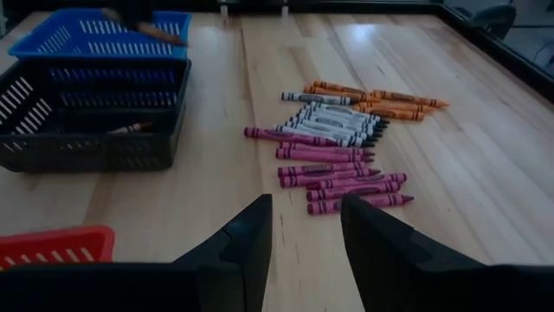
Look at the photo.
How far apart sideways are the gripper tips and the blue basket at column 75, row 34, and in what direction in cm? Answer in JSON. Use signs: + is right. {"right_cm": -25.5}
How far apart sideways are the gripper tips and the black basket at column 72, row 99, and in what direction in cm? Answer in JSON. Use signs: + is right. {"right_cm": -22.0}
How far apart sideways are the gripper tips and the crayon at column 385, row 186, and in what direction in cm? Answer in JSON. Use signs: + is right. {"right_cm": 7.9}
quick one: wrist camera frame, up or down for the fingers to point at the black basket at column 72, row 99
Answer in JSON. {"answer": "up"}
